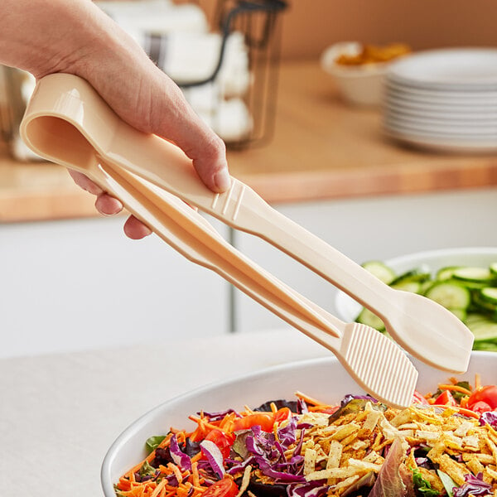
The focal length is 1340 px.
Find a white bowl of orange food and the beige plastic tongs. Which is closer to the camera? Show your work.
White bowl of orange food: at (360, 69), depth ≈ 204.6 cm
Beige plastic tongs: at (239, 207), depth ≈ 77.1 cm
Compare the depths: 77.1 < 204.6
Closer to the camera: beige plastic tongs
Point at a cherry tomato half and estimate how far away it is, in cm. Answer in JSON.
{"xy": [261, 420], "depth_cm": 92.4}
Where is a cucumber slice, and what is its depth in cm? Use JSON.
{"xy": [450, 295], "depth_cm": 115.9}
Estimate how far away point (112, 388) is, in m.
1.05
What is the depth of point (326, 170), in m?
1.67
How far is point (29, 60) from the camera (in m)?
0.78
